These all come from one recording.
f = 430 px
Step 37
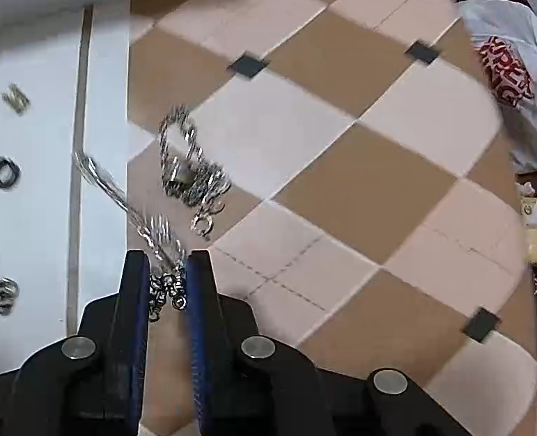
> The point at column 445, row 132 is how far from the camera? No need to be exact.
0.17 m
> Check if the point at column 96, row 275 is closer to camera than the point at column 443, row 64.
yes
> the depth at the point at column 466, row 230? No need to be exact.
0.16 m
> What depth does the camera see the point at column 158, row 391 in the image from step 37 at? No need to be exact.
0.15 m
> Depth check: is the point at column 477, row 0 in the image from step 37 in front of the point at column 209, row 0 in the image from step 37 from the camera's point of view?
no
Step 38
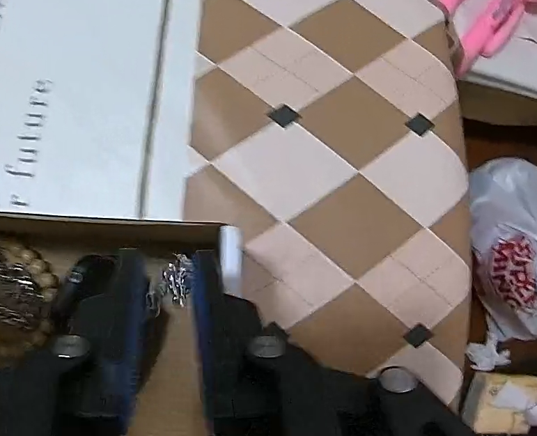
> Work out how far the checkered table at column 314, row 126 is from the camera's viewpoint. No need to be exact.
0.24 m
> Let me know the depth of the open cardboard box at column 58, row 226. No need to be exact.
0.17 m
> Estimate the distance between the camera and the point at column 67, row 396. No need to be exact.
0.07 m
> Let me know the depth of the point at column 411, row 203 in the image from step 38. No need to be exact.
0.24 m
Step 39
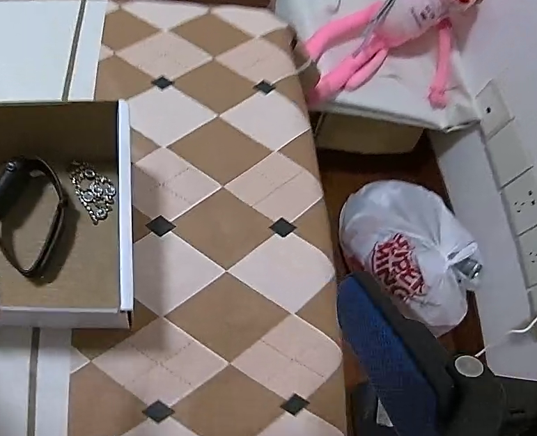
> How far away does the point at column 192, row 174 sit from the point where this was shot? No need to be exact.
0.30 m
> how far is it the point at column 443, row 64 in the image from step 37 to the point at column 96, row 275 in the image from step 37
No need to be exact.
0.18 m
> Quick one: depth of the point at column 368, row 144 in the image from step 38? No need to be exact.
0.24 m
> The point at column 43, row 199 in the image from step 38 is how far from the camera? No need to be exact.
0.22 m
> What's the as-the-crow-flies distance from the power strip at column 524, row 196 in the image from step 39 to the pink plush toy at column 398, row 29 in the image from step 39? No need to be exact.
0.38 m
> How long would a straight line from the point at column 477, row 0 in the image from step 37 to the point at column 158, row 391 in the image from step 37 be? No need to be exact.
0.74 m
